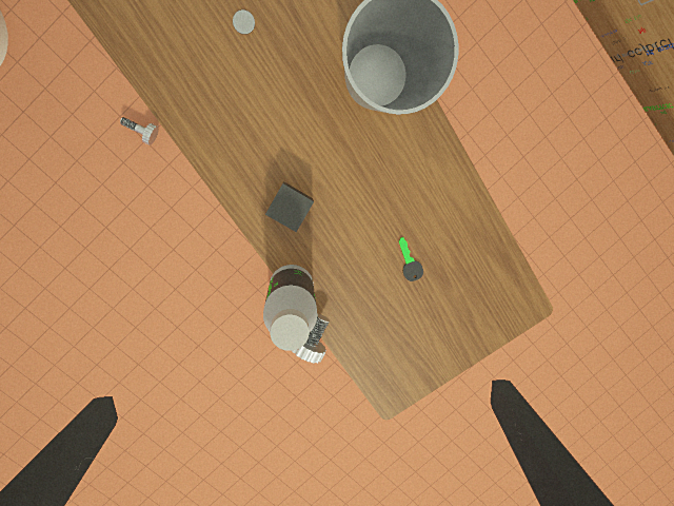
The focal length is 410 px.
How far into the scene is the bolt near (313, 344), counting from the camera (inches)? Just the number.
Answer:
16.9
Which one's further back, point (494, 150) or the bottle near (290, 307)?
Answer:
point (494, 150)
Hey, which is nearer the camera, the cube near (290, 207) or point (418, 19)?
Answer:
point (418, 19)
At what distance from the camera does the coin near (243, 22) appear (inches)? Just the number.
Answer:
14.8
